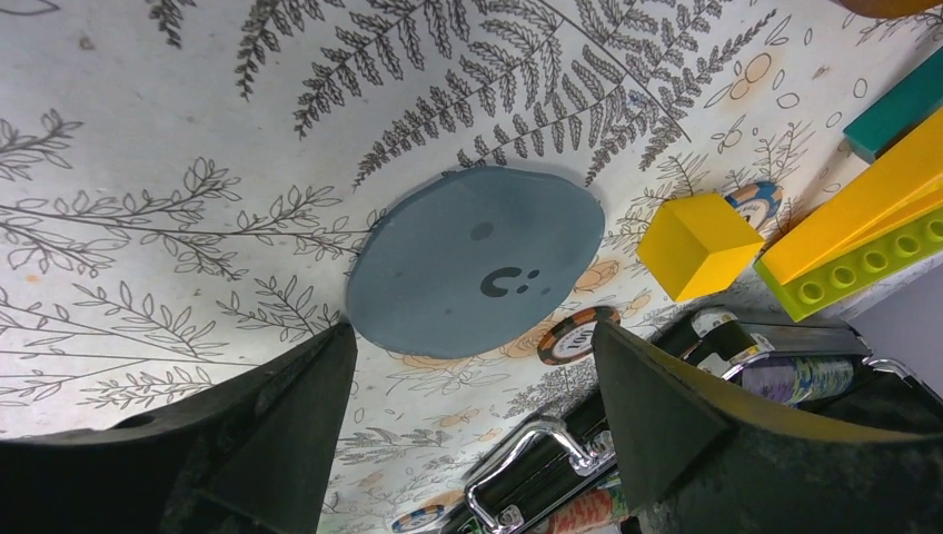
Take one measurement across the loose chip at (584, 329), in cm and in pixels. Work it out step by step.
Actual size ~ 4.0 cm
Edge pixels: (542, 360), (616, 308)
Size in pixels = sqrt((616 - 542)**2 + (360 - 308)**2) = 90 px
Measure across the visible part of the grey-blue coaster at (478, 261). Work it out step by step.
Actual size ~ 8.3 cm
Edge pixels: (353, 327), (591, 193)
Size in pixels = sqrt((591 - 353)**2 + (327 - 193)**2) = 273 px
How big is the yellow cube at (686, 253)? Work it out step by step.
Actual size ~ 3.5 cm
Edge pixels: (658, 282), (733, 208)
Size in pixels = sqrt((733 - 658)**2 + (282 - 208)**2) = 105 px
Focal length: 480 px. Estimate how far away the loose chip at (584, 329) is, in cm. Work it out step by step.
Depth = focal length * actual size / size in pixels = 480 * 4.0 / 90 = 21.3 cm
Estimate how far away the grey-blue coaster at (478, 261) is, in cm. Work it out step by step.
Depth = focal length * actual size / size in pixels = 480 * 8.3 / 273 = 14.6 cm
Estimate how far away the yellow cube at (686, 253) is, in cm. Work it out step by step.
Depth = focal length * actual size / size in pixels = 480 * 3.5 / 105 = 16.0 cm
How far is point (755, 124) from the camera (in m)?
0.148
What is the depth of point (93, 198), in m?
0.090
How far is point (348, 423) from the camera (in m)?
0.198
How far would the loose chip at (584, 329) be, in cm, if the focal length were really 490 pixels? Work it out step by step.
Depth = focal length * actual size / size in pixels = 490 * 4.0 / 90 = 21.8 cm
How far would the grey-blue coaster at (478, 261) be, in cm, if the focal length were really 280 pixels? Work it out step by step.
Depth = focal length * actual size / size in pixels = 280 * 8.3 / 273 = 8.5 cm
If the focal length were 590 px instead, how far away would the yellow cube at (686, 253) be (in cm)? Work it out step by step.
Depth = focal length * actual size / size in pixels = 590 * 3.5 / 105 = 19.7 cm
